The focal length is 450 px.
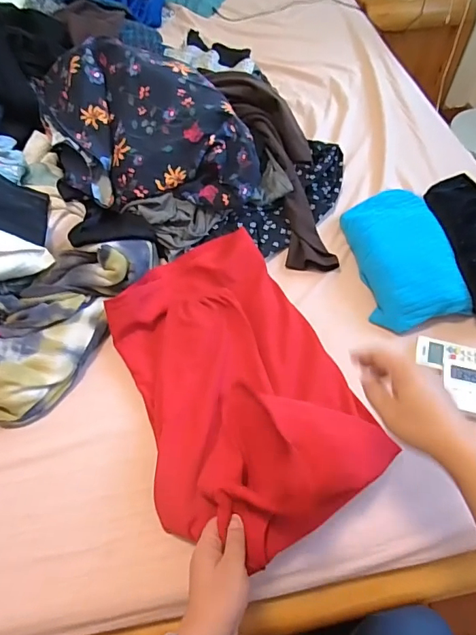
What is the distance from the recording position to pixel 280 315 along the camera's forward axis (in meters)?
0.73

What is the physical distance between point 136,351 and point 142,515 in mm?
243

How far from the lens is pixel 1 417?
25.23 inches

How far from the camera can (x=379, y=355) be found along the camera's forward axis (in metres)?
0.48

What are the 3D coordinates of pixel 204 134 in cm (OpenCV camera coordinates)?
(-5.8, -31.7, 78.0)

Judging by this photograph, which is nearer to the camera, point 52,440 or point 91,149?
point 52,440

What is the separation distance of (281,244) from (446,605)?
850mm

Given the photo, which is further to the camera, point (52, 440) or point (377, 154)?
point (377, 154)

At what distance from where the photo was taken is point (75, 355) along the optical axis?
686 mm

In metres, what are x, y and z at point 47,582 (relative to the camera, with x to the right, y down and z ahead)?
(-0.234, 0.327, 0.553)

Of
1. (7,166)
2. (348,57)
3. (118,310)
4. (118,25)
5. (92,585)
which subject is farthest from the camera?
(348,57)

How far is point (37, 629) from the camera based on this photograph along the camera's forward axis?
539mm

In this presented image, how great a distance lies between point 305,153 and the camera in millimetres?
898

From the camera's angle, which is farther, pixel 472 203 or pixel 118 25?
pixel 118 25

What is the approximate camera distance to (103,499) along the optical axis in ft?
1.96

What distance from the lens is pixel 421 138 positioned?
999 mm

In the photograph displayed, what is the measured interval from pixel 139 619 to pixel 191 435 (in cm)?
22.3

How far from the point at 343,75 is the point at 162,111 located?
566mm

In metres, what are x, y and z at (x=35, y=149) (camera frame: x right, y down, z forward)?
(-0.389, -0.323, 0.864)

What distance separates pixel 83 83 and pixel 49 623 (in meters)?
0.87

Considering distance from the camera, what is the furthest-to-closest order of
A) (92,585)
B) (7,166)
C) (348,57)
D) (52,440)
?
1. (348,57)
2. (7,166)
3. (52,440)
4. (92,585)

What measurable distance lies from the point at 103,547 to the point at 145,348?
0.28 m

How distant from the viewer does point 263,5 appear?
1366 millimetres
